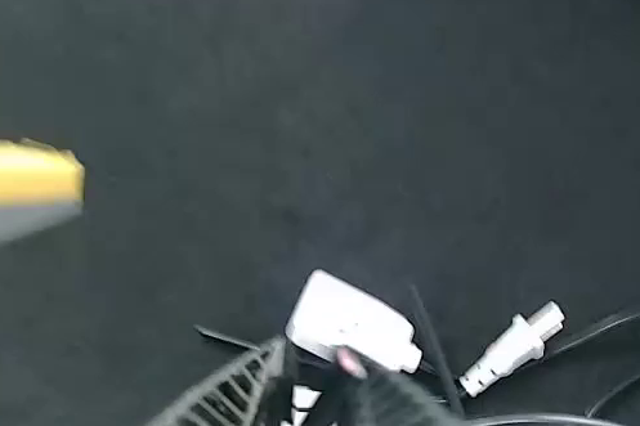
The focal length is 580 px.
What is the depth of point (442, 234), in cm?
28.9
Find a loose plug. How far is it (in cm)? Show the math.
Position in the image: (510, 336)
Endpoints: (473, 396), (556, 305)
Apparent span = sqrt((556 - 473)^2 + (396 - 305)^2) = 123 px
Actual span ≈ 5.6 cm
Distance from the camera = focal length * actual span / apparent span = 580 * 5.6 / 123 = 26.4 cm
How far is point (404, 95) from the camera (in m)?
0.324
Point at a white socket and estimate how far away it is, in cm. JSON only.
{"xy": [348, 321], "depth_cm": 25.4}
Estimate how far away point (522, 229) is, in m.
0.289
